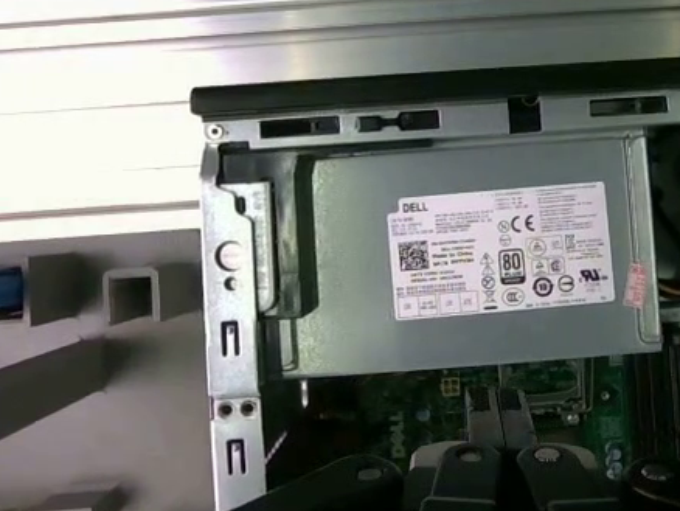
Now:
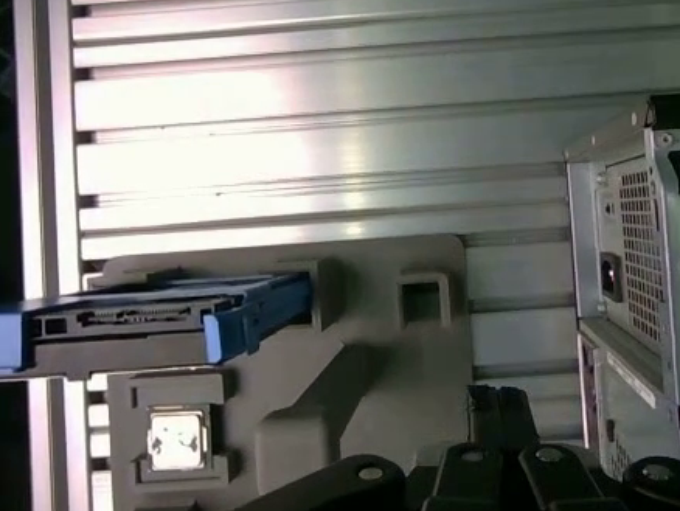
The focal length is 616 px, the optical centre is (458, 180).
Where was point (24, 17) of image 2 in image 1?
out of view
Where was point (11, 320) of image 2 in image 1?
out of view
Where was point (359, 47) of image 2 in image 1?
[106, 43]
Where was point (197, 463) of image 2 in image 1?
out of view
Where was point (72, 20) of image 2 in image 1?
out of view
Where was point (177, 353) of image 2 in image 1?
out of view
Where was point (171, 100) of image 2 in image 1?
out of view
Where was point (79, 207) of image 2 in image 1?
out of view
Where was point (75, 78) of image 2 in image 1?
out of view
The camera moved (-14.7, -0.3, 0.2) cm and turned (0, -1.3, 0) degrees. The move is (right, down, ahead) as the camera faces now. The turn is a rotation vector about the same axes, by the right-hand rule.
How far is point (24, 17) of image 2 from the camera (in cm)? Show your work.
Match in image 1: out of view, so can't triangulate
Depth by eye ~ 37.8 cm
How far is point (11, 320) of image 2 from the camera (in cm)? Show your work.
Match in image 1: out of view, so can't triangulate
Depth by eye ~ 21.4 cm
